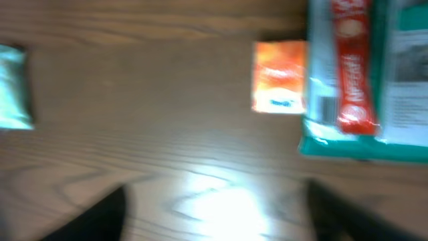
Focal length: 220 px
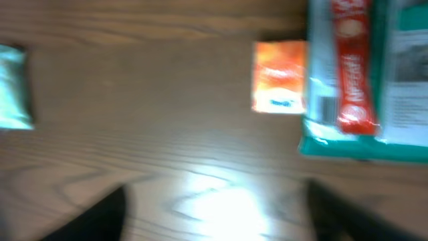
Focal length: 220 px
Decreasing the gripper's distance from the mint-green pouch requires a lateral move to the left.
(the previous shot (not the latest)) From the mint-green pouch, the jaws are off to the right as seen in the photo.
